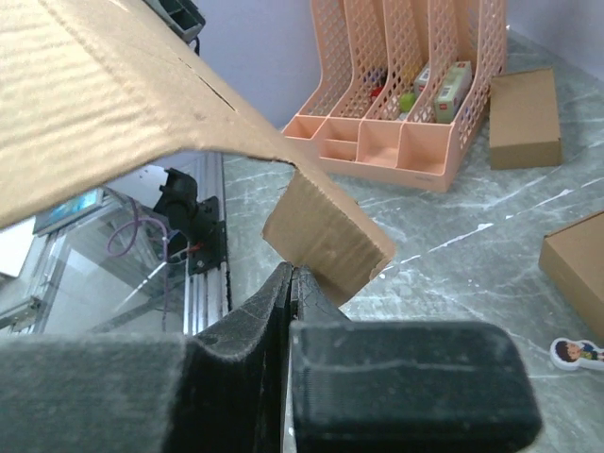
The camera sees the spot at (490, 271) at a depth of 49.6 cm.
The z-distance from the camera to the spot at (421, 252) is 55.5 cm.
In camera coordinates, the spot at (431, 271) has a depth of 53.0 cm.
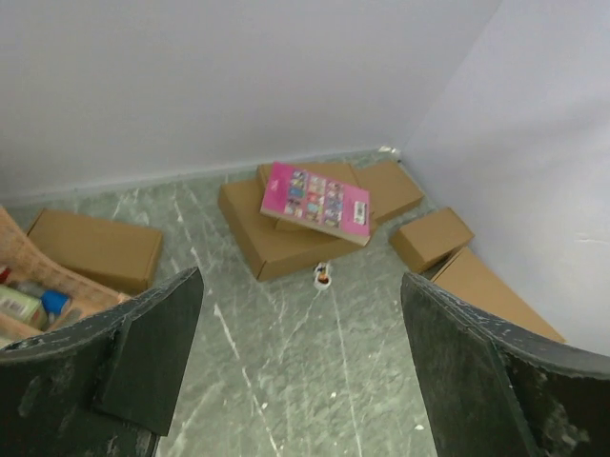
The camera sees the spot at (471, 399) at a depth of 9.1 cm.
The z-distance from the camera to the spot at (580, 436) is 5.8 cm.
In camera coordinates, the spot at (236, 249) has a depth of 68.9 cm.
